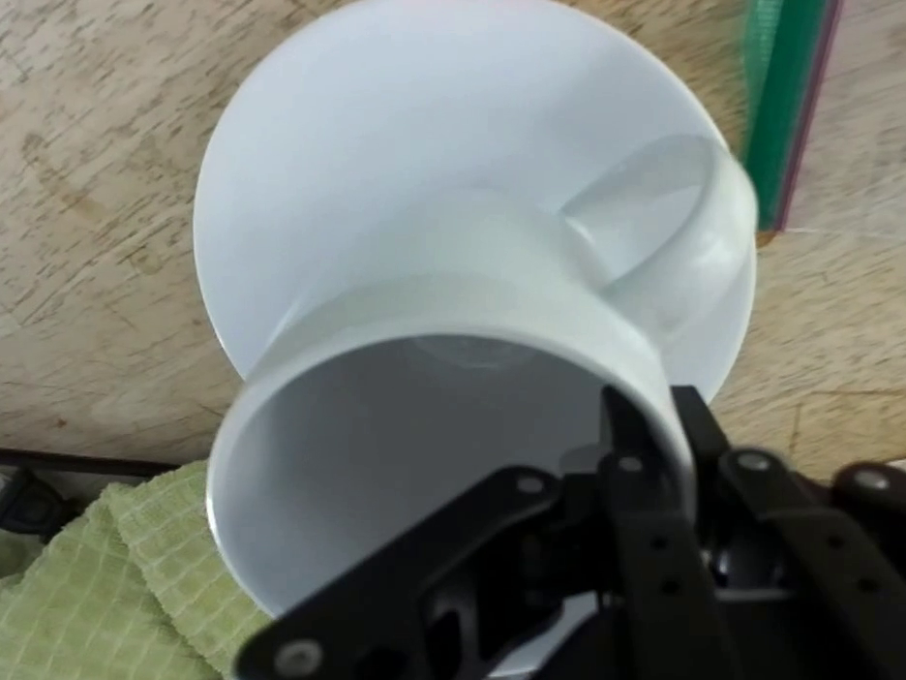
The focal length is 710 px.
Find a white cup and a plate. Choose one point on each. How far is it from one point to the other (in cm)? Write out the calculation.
White cup: pixel (426, 381), depth ≈ 22.3 cm
Plate: pixel (422, 98), depth ≈ 19.6 cm
Difference across the image ≈ 7.9 cm
Depth difference = 22.3 - 19.6 = 2.7 cm
Total distance = √(difference across the image² + depth difference²) = √(7.9² + 2.7²) = 8.3 cm
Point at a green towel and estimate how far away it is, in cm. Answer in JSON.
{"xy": [112, 616], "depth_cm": 27.0}
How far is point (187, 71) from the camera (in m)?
0.205
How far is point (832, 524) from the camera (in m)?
0.101
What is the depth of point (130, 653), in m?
0.272
